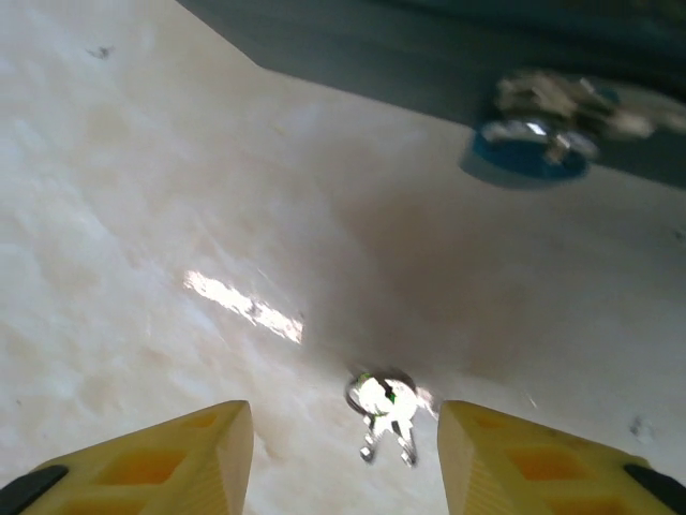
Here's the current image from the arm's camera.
Question: Say whether the arm needs to shift left or right to align with the keys.
(A) left (B) right
Answer: (B)

Question: How far does the camera sit from the keys?
(A) 0.232 metres (B) 0.410 metres (C) 0.131 metres
Answer: (C)

